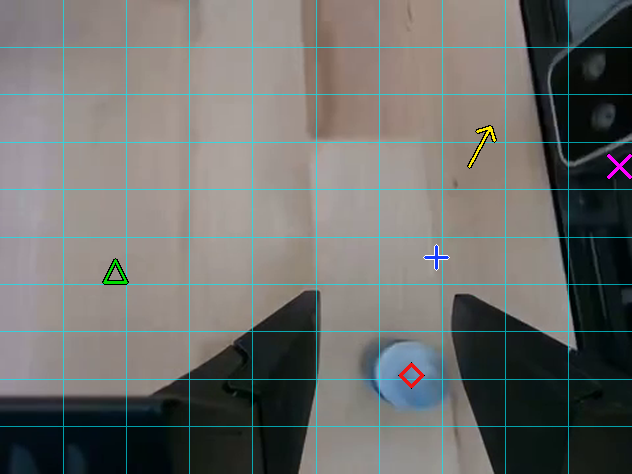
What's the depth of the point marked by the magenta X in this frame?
0.130 m
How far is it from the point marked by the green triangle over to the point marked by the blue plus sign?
0.108 m
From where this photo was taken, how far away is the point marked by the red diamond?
0.133 m
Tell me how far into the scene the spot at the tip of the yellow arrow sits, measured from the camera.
0.162 m
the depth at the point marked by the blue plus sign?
0.150 m
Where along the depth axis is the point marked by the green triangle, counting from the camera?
0.144 m
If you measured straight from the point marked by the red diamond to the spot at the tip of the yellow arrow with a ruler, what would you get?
0.100 m
